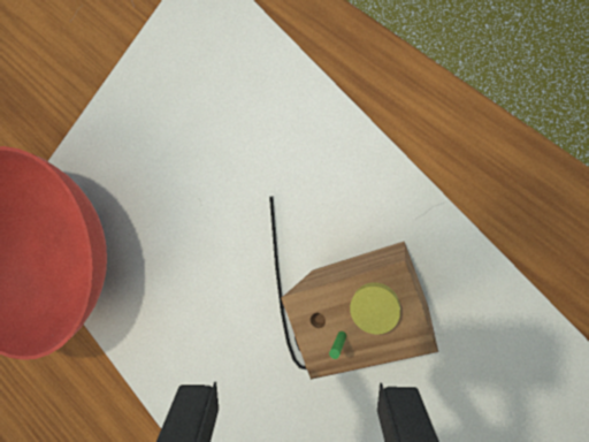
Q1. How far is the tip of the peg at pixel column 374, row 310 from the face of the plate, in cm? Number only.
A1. 0.8

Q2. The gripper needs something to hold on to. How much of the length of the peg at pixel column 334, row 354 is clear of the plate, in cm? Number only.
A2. 2.3

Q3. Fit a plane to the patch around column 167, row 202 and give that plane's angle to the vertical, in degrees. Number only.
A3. 90

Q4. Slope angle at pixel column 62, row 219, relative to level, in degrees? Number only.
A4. 0

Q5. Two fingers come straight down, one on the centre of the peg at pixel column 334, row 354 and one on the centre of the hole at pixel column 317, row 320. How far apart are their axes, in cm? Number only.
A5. 1.5

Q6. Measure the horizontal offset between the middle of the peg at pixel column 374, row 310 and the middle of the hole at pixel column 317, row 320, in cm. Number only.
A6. 3.4

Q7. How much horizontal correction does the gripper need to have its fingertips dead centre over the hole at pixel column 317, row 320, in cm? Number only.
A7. 1.1

